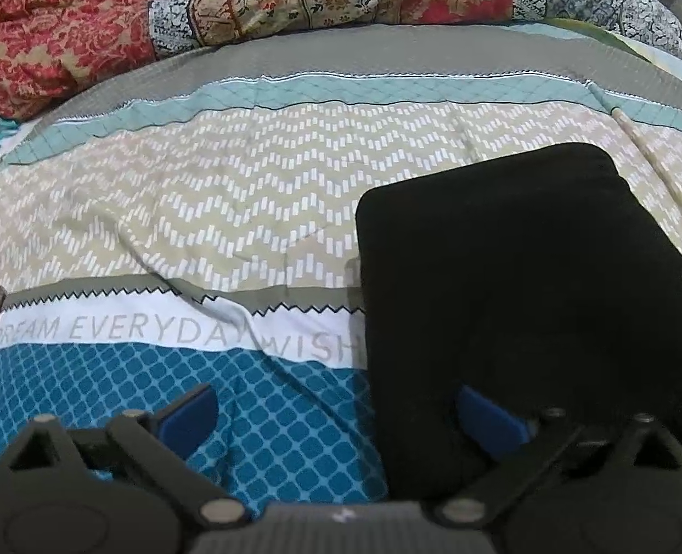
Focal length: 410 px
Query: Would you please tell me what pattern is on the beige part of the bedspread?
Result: It has a zigzag pattern made of small white dashes.
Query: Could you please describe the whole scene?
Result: A folded black piece of fabric, possibly a garment, lies on the right side of a bedspread with bands of different colours and patterns. A bunched patchwork fabric with red floral sections runs along the top. Two gripper fingers with blue pads are visible at the bottom.
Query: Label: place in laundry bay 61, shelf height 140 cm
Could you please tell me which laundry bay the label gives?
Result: The label gives laundry bay 61.
Query: So which is further, the patterned bedspread at pixel (235, 202) or the black pants at pixel (525, 290)?
Result: The patterned bedspread.
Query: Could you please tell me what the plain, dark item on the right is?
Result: A folded piece of black fabric
